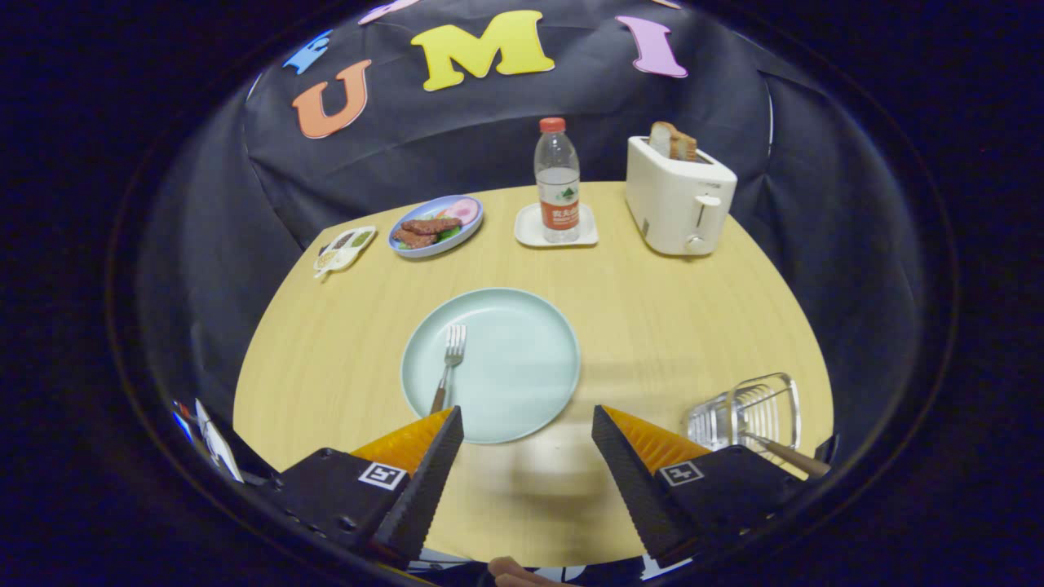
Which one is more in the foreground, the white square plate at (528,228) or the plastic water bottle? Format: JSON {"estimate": "plastic water bottle"}
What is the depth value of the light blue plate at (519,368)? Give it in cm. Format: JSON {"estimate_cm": 28.9}
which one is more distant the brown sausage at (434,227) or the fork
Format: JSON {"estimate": "brown sausage"}
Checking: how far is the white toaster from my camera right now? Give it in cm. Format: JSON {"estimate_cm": 29.8}
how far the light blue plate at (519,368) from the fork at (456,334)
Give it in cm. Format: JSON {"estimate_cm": 10.0}
